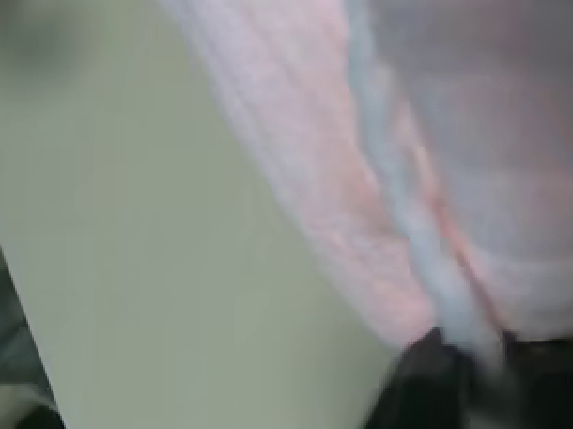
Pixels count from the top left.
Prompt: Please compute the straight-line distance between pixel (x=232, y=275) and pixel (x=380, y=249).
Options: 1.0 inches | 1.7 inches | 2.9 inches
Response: 1.7 inches

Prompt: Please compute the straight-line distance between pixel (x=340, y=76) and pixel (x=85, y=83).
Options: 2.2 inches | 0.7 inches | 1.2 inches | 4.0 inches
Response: 4.0 inches

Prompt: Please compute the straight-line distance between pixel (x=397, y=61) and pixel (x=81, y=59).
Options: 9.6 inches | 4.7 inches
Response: 4.7 inches

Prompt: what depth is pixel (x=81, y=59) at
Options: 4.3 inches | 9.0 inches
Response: 9.0 inches

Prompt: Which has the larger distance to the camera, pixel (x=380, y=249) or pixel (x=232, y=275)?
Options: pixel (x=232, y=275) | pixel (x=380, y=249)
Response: pixel (x=232, y=275)

